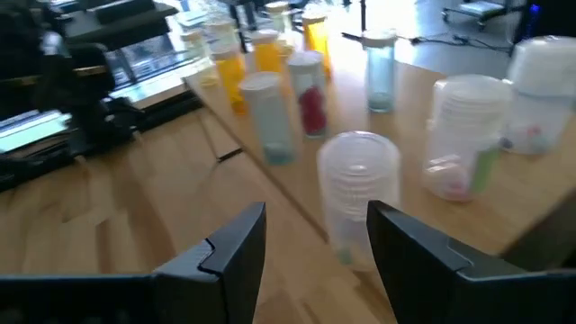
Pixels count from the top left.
Q1. Please report the distance between the lens and pixel x=73, y=233.
A1. 406 millimetres

Q2. Please tell me the depth of pixel x=34, y=109 as seen from the camera.
A2. 341 millimetres

Q3. Pixel x=87, y=157 farther than pixel x=421, y=239 by?
A3. 483 millimetres

Q4. Does pixel x=227, y=106 or pixel x=462, y=43 sit farther from the camera?
A4. pixel x=462, y=43

Q5. Report the depth value at pixel x=448, y=100.
A5. 136 millimetres

Q6. What's the as-the-crow-flies distance from pixel x=73, y=233 to pixel x=34, y=109?
A6. 175 millimetres

